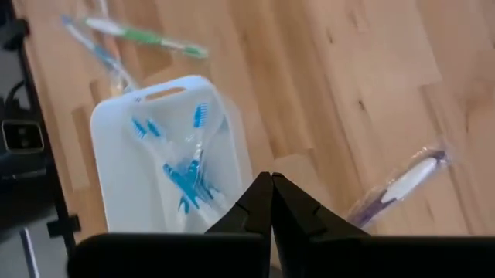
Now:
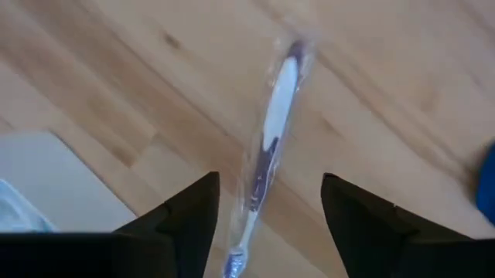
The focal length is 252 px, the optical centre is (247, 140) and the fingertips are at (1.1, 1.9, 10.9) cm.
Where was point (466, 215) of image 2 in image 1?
out of view
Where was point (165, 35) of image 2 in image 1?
[359, 100]
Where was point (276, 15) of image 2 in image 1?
[438, 130]
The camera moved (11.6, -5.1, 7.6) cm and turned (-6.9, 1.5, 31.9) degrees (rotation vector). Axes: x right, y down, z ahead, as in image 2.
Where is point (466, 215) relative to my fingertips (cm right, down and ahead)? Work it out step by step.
In image 1: out of view, so can't triangulate
Estimated depth ≈ 16.7 cm
Right of the camera ≈ 14.7 cm
Down from the camera ≈ 5.1 cm
Offset = (right, down, depth) − fingertips = (14.7, 5.1, 16.7) − (1.1, 1.9, 10.9) = (13.6, 3.2, 5.8) cm
Would the fingertips close on that exact spot? no
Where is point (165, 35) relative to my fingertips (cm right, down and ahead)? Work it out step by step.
In image 1: (359, 100)
Lens distortion: small
Corrected for the turn = (359, 100) rotated by (6.9, -1.5, -31.9) degrees = (308, 16)
Parallax in x = 308 − 165 = 143 px
Pixels from centre = 308 − 247 = 61 px
Depth = (focal length × move right − pixels from centre × move ahead) / parallax = (252 × 11.6 − 61 × 7.6) / 143 = (2923.2 − 463.6) / 143 = 2459.6 / 143 = 17.2 cm
Right of the camera = (x − centre x) × depth / focal length = (165 − 247) × 17.2 / 252 = -5.6 cm
Down from the camera = (y − centre y) × depth / focal length = (35 − 140) × 17.2 / 252 = -7.2 cm
Offset = (right, down, depth) − fingertips = (-5.6, -7.2, 17.2) − (1.1, 1.9, 10.9) = (-6.7, -9.1, 6.3) cm
Would the fingertips close on that exact spot? no
